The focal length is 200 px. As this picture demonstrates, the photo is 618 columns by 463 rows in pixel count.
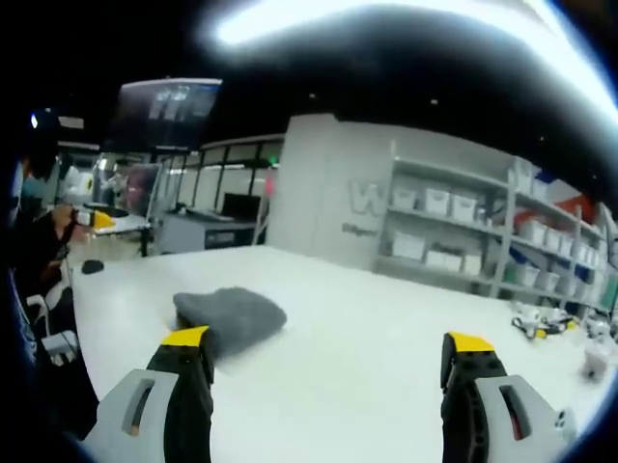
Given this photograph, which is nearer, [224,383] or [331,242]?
[224,383]

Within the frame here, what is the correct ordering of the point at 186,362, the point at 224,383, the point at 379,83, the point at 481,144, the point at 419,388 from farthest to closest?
the point at 481,144, the point at 379,83, the point at 419,388, the point at 224,383, the point at 186,362

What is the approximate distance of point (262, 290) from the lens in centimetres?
61.2

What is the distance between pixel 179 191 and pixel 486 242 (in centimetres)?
690.7

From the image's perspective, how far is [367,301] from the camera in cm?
68.9

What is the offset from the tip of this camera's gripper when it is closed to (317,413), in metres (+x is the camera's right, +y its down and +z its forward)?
(-0.018, 0.183, 0.081)

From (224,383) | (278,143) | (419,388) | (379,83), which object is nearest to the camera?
(224,383)

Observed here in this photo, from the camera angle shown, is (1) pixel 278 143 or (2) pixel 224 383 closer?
(2) pixel 224 383

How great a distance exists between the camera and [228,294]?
41.7 cm

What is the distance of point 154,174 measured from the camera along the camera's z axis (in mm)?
579

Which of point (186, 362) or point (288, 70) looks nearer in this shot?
point (186, 362)

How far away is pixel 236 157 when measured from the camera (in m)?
4.09

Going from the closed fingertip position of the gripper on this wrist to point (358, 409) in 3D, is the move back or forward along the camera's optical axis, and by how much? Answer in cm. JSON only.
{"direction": "forward", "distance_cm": 9.4}

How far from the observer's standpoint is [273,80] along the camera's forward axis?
7.353ft

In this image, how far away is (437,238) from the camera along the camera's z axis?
2472mm

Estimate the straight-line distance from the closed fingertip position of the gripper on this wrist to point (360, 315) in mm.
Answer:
474

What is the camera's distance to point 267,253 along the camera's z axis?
1.16m

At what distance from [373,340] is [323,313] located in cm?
16.3

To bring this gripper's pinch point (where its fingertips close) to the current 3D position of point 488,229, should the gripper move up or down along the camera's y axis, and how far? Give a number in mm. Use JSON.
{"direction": "up", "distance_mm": 186}

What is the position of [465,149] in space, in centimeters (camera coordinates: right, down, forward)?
(211.6, -134.1, 225.3)

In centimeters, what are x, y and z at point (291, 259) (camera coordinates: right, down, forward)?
(-16.7, 10.3, 109.9)

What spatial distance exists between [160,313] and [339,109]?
3199mm

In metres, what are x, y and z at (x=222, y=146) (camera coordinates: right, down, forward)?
(-2.427, -2.315, 4.192)

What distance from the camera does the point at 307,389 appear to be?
25.7 centimetres

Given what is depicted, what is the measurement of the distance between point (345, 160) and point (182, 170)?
466.4cm

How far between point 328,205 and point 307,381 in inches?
108.93

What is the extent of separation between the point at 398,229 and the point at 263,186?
2.74 metres
